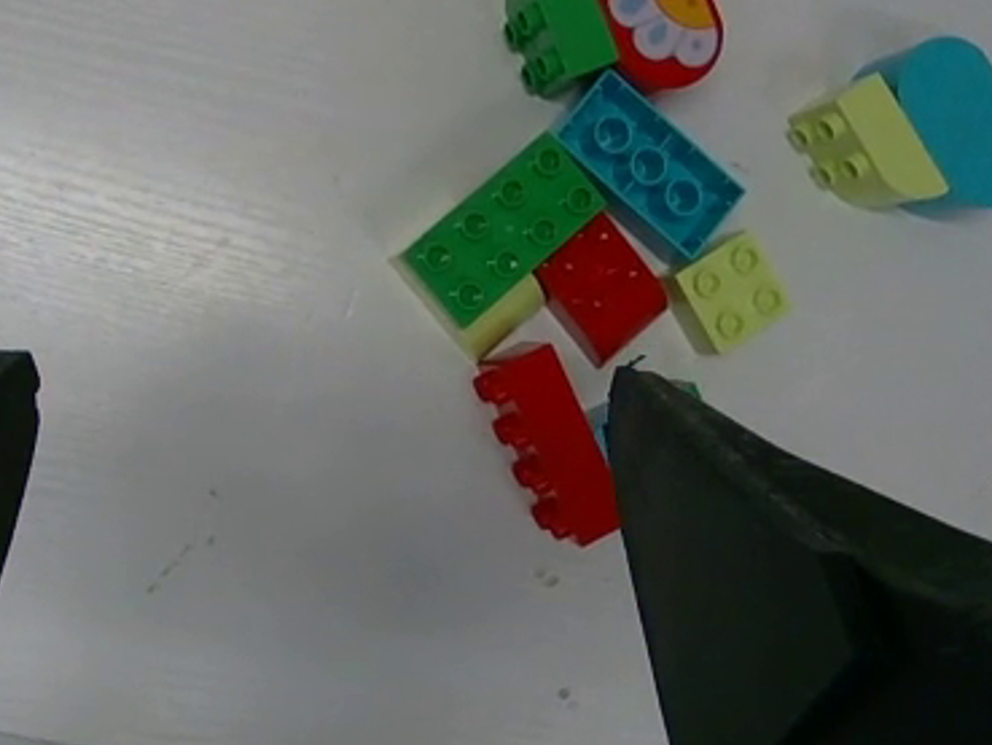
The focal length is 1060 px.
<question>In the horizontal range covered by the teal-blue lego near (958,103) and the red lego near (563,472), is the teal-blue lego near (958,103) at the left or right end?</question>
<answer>right</answer>
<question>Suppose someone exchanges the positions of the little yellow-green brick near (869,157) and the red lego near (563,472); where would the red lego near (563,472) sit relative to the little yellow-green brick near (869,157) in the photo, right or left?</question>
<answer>right</answer>
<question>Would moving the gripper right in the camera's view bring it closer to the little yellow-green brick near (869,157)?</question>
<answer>yes</answer>
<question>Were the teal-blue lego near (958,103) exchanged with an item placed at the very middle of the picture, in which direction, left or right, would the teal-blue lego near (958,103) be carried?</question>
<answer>left</answer>
